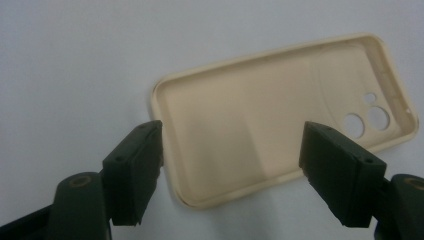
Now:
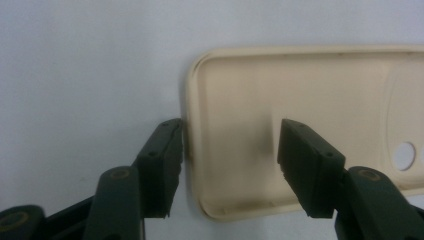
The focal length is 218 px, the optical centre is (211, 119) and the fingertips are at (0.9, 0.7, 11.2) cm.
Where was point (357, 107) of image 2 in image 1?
[295, 96]
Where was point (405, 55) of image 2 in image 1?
[318, 49]
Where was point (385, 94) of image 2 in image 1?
[314, 81]
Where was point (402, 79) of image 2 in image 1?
[324, 67]
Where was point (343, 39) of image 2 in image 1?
[264, 48]
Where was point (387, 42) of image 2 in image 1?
[300, 43]
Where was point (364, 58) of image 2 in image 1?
[286, 58]
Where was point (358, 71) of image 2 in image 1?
[285, 69]
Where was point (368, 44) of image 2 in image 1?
[285, 48]
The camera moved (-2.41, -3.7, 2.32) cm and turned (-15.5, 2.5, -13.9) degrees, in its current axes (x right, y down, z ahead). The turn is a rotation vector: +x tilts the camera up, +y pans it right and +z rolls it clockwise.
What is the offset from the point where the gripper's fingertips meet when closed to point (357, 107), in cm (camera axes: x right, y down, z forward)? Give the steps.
Same point in image 1: (295, 96)
Lens distortion: small
Without the rotation = (295, 96) rotated by (15.5, -2.5, 13.9) degrees = (299, 56)
Disparity in x = 299 − 357 = -58 px
Pixels from centre = 299 − 211 = 88 px
Depth = (focal length × move right − pixels from centre × move ahead) / disparity = (218 × (-2.41) − 88 × 2.32) / (-58) = (-525.38 − 204.16) / (-58) = -729.54 / (-58) = 12.6 cm
Right of the camera = (x − centre x) × depth / focal length = (357 − 211) × 12.6 / 218 = 8.4 cm
Down from the camera = (y − centre y) × depth / focal length = (107 − 119) × 12.6 / 218 = -0.7 cm
Offset = (right, down, depth) − fingertips = (8.4, -0.7, 12.6) − (0.9, 0.7, 11.2) = (7.5, -1.4, 1.4) cm
If I closed now, would that point be between the fingertips? no
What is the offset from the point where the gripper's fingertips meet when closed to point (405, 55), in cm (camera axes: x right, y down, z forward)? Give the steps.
Same point in image 1: (318, 49)
Lens distortion: small
Without the rotation = (318, 49) rotated by (15.5, -2.5, 13.9) degrees = (340, 10)
Disparity in x = 340 − 405 = -65 px
Pixels from centre = 340 − 211 = 129 px
Depth = (focal length × move right − pixels from centre × move ahead) / disparity = (218 × (-2.41) − 129 × 2.32) / (-65) = (-525.38 − 299.28) / (-65) = -824.66 / (-65) = 12.7 cm
Right of the camera = (x − centre x) × depth / focal length = (405 − 211) × 12.7 / 218 = 11.3 cm
Down from the camera = (y − centre y) × depth / focal length = (55 − 119) × 12.7 / 218 = -3.7 cm
Offset = (right, down, depth) − fingertips = (11.3, -3.7, 12.7) − (0.9, 0.7, 11.2) = (10.4, -4.4, 1.5) cm
If I closed now, would that point be between the fingertips? no
